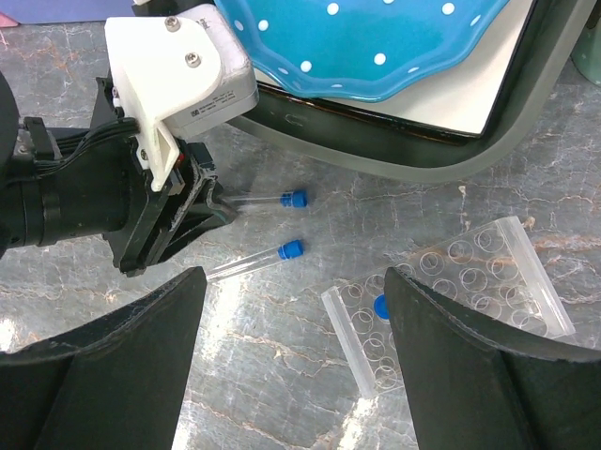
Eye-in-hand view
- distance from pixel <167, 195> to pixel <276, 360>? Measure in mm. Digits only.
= 173
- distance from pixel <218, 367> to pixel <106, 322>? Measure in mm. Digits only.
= 235
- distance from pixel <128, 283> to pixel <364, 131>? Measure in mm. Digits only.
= 245
